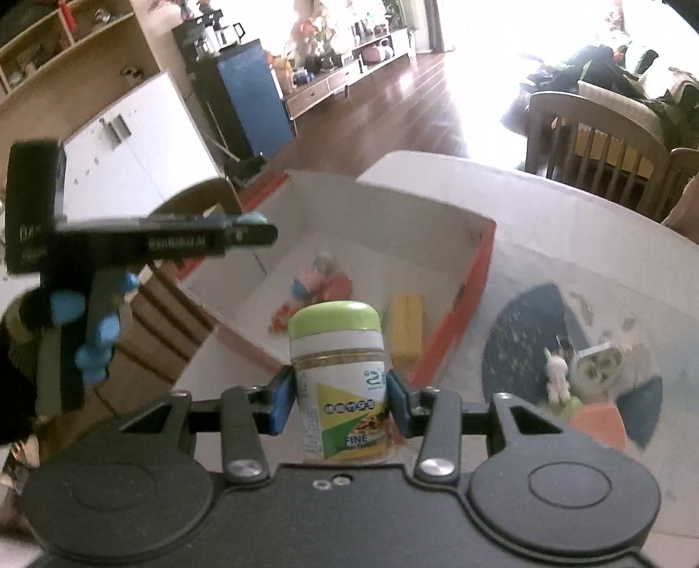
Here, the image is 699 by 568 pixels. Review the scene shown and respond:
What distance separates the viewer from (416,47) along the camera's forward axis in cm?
340.4

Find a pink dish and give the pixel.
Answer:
(599, 424)

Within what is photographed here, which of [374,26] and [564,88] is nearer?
[564,88]

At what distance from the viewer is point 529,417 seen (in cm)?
7.6

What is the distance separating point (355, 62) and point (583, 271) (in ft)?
10.277

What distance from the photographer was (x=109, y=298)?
0.568ft

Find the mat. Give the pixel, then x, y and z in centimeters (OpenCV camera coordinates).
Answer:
(524,332), at (20.1, 3.7, 32.0)

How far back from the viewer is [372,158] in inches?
78.49

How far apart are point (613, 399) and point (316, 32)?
3308 millimetres

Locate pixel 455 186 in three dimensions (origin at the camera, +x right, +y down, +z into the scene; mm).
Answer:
(181, -182, 484)

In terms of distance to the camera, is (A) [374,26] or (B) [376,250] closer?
(B) [376,250]

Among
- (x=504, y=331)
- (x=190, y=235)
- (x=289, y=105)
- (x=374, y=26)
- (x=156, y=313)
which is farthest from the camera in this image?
(x=374, y=26)

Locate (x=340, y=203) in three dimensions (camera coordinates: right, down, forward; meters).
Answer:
(-0.003, -0.122, 0.404)

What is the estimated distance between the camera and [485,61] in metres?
2.991

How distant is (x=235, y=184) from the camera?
2056 millimetres

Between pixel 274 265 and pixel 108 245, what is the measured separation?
0.326 metres

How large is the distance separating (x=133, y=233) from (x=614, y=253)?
533 millimetres

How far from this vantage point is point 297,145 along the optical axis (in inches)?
91.04

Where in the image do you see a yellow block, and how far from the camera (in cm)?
(407, 328), 31.5 cm

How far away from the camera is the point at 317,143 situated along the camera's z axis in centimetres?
226.4

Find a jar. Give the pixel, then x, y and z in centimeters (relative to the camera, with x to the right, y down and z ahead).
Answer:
(339, 376), at (-0.1, 2.8, 11.8)
